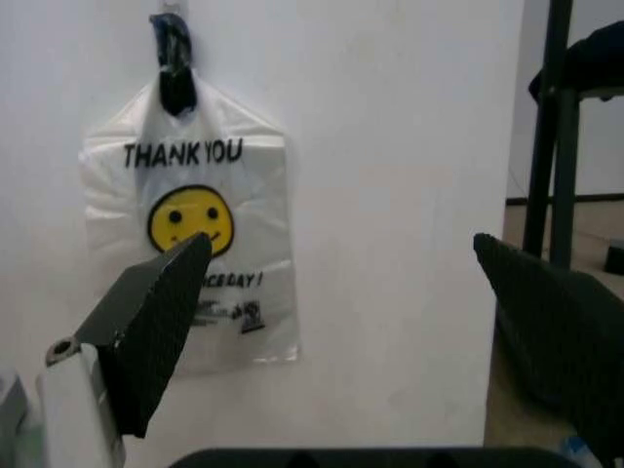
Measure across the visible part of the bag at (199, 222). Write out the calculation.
True span ≈ 29.4 cm
Opposite edges: (88, 234), (287, 213)
Apparent span = √((287 - 88)² + (234 - 213)²) = 200 px
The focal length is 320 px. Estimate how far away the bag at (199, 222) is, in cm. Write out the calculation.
Depth = focal length · true span / apparent span = 320 · 29.4 / 200 = 47.0 cm
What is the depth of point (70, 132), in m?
0.45
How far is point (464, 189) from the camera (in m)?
0.50
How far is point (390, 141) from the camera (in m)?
0.48
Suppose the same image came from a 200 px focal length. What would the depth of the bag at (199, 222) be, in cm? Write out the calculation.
Depth = focal length · true span / apparent span = 200 · 29.4 / 200 = 29.4 cm
